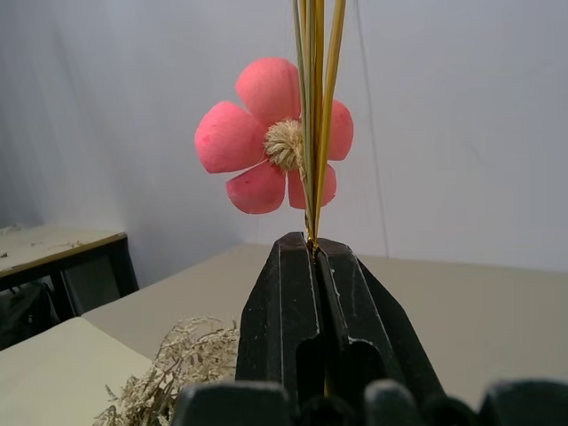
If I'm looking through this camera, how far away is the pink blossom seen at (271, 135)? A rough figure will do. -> around 11 centimeters
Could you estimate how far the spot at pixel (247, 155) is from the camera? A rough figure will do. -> around 11 centimeters
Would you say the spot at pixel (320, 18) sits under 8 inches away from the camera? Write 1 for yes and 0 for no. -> 1
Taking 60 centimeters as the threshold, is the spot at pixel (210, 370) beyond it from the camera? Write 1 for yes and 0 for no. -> 0
